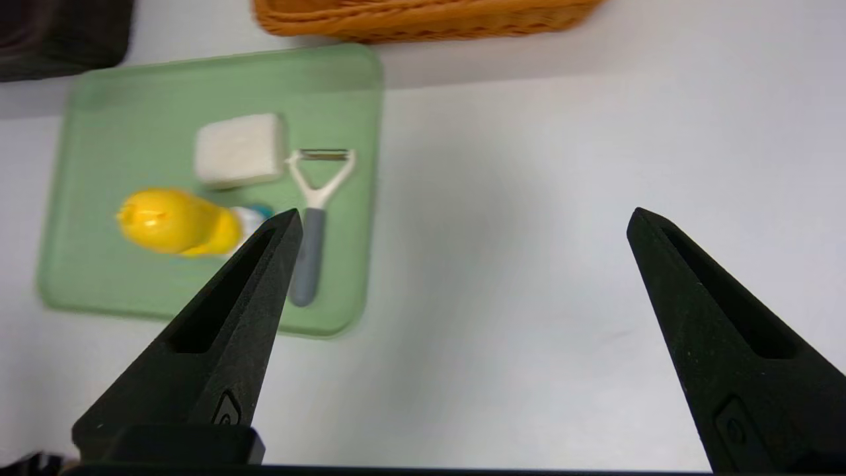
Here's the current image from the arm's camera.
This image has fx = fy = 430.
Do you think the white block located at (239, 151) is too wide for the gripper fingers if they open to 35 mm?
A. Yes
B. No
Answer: A
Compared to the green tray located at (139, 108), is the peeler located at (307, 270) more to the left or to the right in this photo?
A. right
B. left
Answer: A
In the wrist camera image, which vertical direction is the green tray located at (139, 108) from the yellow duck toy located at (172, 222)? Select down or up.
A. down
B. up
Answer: B
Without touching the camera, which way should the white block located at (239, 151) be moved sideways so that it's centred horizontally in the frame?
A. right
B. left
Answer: A
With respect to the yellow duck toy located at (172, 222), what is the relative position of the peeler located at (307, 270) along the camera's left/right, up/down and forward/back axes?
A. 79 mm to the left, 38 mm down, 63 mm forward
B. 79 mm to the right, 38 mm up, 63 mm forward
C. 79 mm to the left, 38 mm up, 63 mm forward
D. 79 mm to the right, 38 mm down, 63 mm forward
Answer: D
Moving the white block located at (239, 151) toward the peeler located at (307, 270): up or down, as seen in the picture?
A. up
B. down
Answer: B
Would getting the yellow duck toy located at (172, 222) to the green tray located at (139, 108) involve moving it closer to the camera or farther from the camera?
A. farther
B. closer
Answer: A
